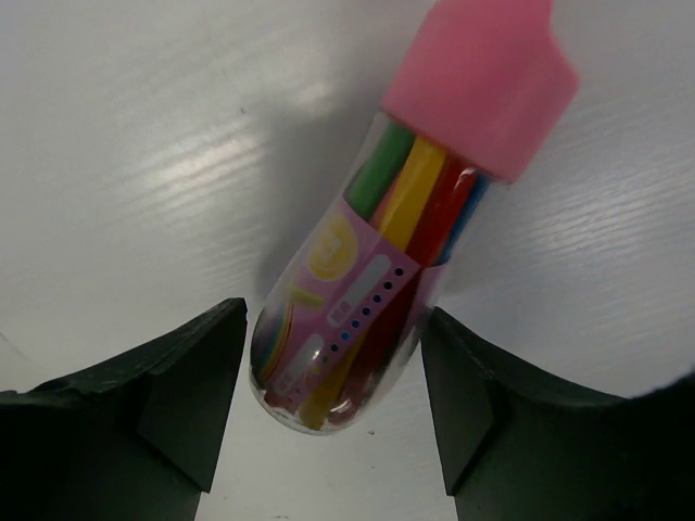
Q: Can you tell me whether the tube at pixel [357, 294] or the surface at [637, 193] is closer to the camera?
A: the tube at pixel [357, 294]
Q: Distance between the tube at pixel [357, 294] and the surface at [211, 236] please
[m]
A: about 0.070 metres
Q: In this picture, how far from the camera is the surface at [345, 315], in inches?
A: about 4.5 inches
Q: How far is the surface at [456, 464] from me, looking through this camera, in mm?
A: about 98 millimetres
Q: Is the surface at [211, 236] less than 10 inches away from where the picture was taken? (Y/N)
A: Y
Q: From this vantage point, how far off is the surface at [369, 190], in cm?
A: about 10.9 centimetres
